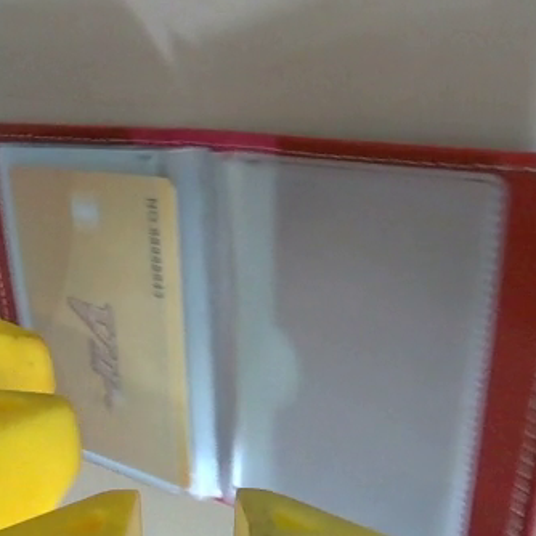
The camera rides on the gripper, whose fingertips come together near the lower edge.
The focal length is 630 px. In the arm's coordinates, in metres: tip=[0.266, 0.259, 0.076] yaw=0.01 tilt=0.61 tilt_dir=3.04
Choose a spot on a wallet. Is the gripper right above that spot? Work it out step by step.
Wallet: at (328, 323)
Where the gripper would land: (348, 357)
Gap right in the image ≈ -0.005 m
Gap up in the image ≈ 0.007 m
Image right, in the arm's axes = (cos(yaw), sin(yaw)) = (cos(0.01), sin(0.01)) = (1.000, 0.010)
Image up, in the arm's axes = (-sin(yaw), cos(yaw)) = (-0.010, 1.000)
Move = gap right × image right + gap up × image up = -0.005 × (1.000, 0.010) + 0.007 × (-0.010, 1.000) = (-0.005, 0.007) m
Target = tip + move = (0.266, 0.259) + (-0.005, 0.007) = (0.261, 0.266) m
Length of the move = √((-0.005)² + 0.007²) = 0.009 m
Lined up (within 0.02 m)? 0.009 < 0.02, so yes
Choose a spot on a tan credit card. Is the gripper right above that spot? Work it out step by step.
Tan credit card: at (95, 231)
Where the gripper would land: (348, 357)
Gap right in the image ≈ -0.063 m
Gap up in the image ≈ 0.022 m
Image right, in the arm's axes = (cos(yaw), sin(yaw)) = (cos(0.01), sin(0.01)) = (1.000, 0.010)
Image up, in the arm's axes = (-sin(yaw), cos(yaw)) = (-0.010, 1.000)
Move = gap right × image right + gap up × image up = -0.063 × (1.000, 0.010) + 0.022 × (-0.010, 1.000) = (-0.063, 0.021) m
Target = tip + move = (0.266, 0.259) + (-0.063, 0.021) = (0.203, 0.280) m
Length of the move = √((-0.063)² + 0.021²) = 0.066 m
Lined up (within 0.02 m)? 0.066 ≥ 0.02, so no
